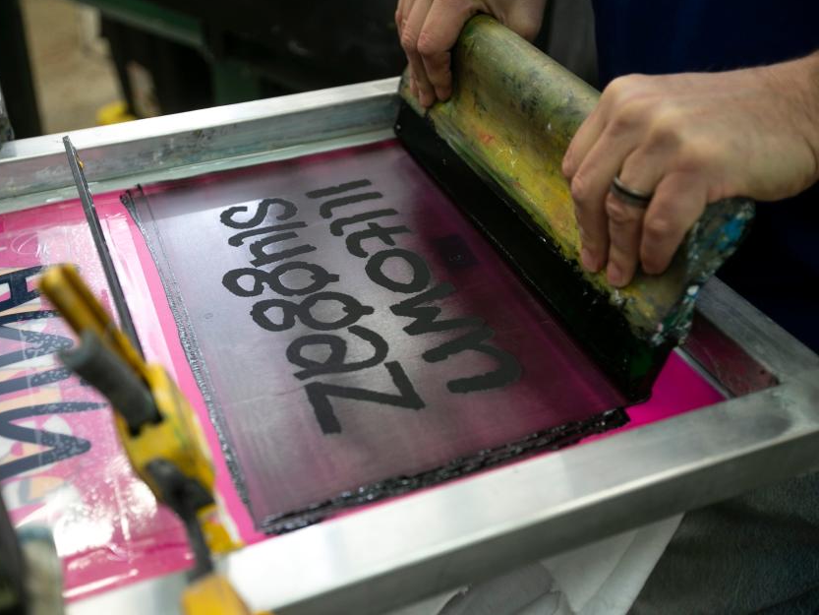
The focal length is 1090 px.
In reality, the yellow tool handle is 2.0 centimetres wide.
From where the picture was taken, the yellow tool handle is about 60.7 centimetres away.
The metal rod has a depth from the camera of 76.6 centimetres.
